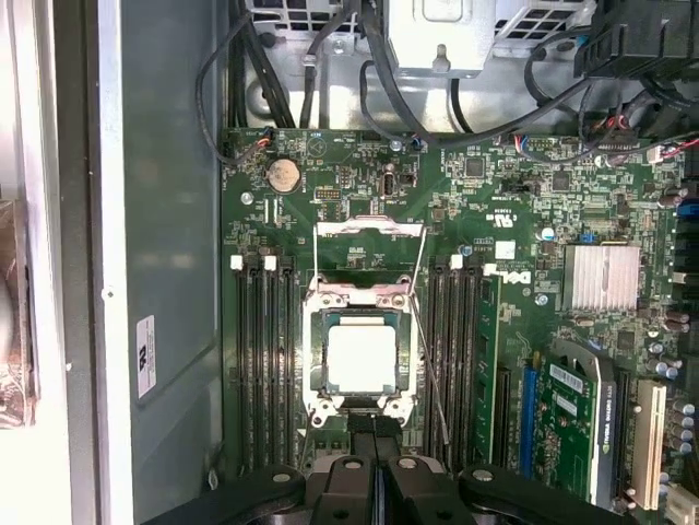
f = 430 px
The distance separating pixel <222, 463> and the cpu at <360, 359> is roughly 0.118 m.
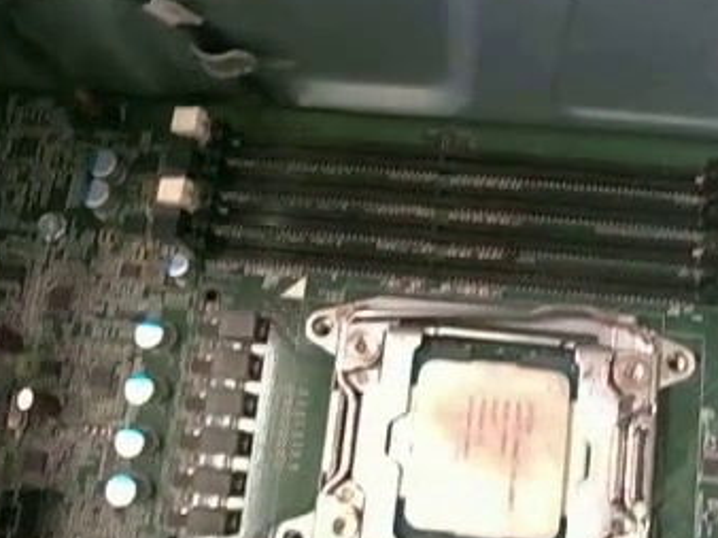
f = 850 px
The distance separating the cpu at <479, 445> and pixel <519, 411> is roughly 0.013 m.
